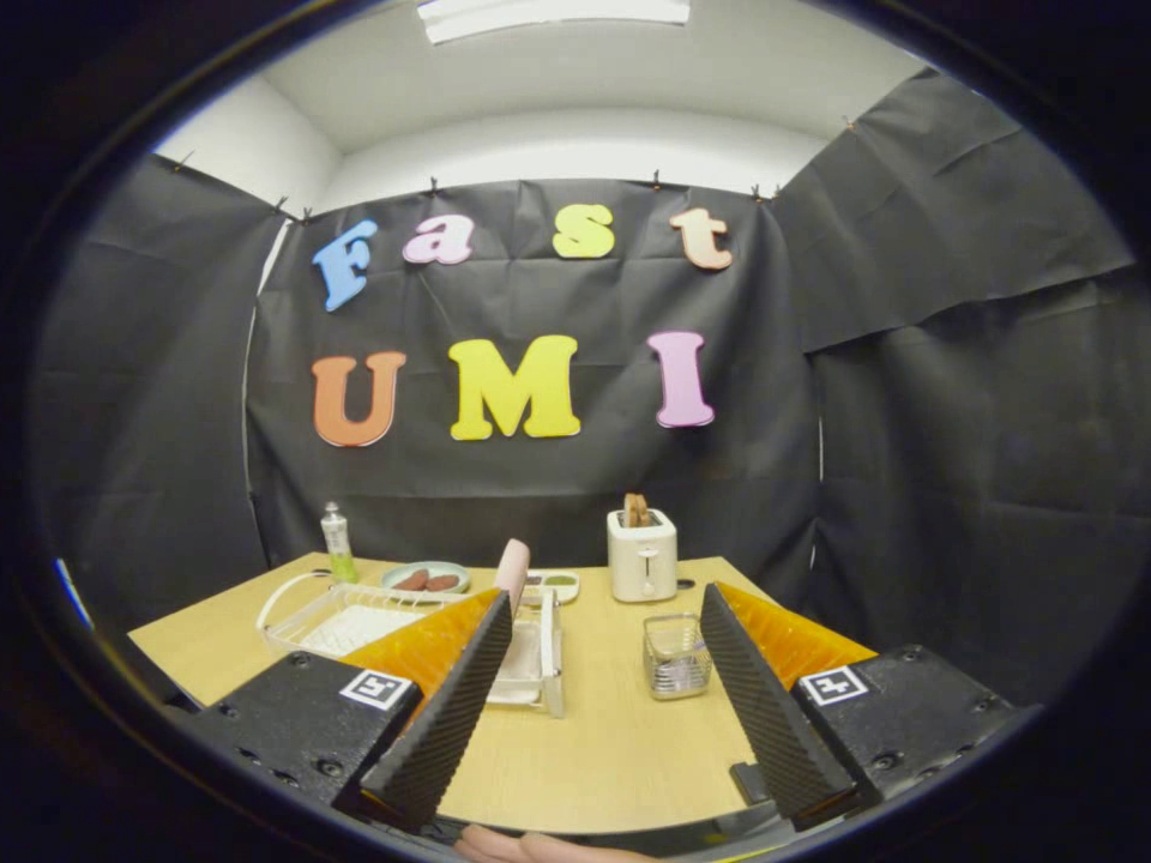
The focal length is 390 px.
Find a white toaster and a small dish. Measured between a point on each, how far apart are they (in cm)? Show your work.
White toaster: at (642, 547), depth ≈ 65.7 cm
Small dish: at (439, 567), depth ≈ 79.6 cm
Difference across the image ≈ 47.0 cm
Depth difference = 79.6 - 65.7 = 13.9 cm
Distance = √(difference across the image² + depth difference²) = √(47.0² + 13.9²) = 49.0 cm
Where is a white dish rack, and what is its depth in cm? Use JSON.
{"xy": [354, 613], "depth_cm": 49.0}
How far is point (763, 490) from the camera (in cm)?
103.0
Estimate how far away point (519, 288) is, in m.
0.98
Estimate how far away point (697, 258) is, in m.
1.05
